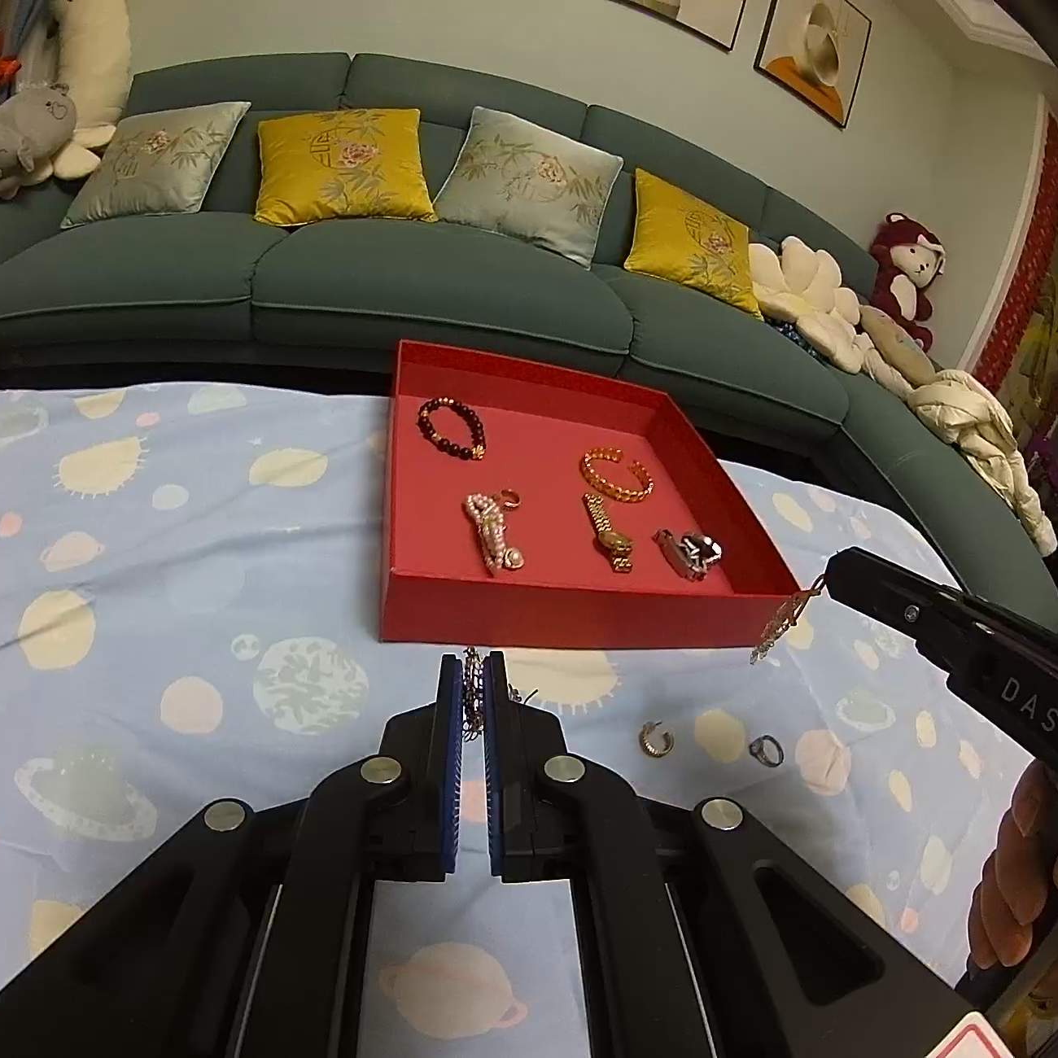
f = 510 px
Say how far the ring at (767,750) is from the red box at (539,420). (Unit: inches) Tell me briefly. Close to 12.1 in.
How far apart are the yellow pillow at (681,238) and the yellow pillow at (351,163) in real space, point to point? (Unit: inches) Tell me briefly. Approximately 33.5 in.
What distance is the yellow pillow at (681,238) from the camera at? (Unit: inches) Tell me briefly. Estimated at 42.3 in.
